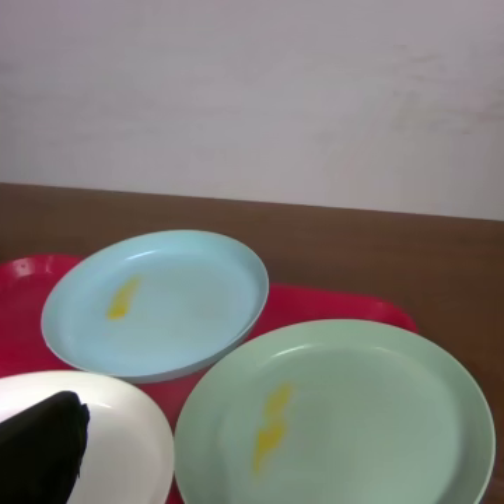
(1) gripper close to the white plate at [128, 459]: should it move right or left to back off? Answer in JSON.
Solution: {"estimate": "right"}
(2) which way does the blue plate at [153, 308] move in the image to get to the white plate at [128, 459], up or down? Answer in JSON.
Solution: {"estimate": "down"}
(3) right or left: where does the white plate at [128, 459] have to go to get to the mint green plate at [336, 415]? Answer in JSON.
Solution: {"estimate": "right"}
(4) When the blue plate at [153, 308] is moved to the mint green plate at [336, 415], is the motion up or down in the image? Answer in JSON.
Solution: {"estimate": "down"}
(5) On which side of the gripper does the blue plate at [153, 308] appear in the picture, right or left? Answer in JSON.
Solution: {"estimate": "left"}
